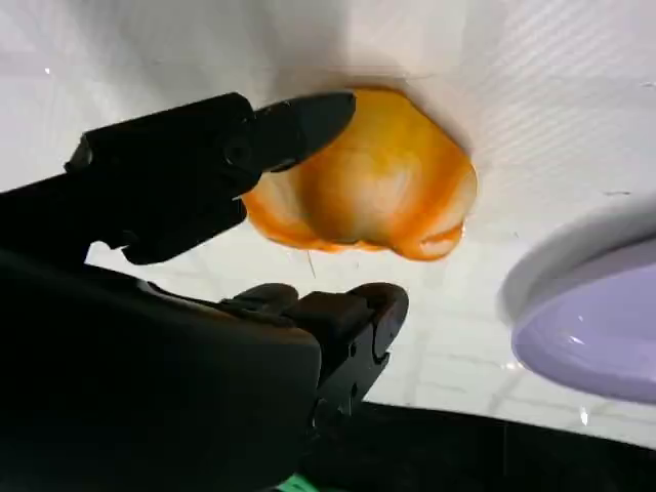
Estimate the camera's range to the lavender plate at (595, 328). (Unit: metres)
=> It's about 0.249 m away.
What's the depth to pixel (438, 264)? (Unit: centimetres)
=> The camera is 23.4 cm from pixel (438, 264).
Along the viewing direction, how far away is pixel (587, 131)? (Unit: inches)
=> Its depth is about 5.8 in.
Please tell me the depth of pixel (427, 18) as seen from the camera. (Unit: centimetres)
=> 12.8 cm from the camera.
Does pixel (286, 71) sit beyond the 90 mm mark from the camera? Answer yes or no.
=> Yes.
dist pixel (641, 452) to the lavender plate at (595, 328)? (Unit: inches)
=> It's about 27.3 in.
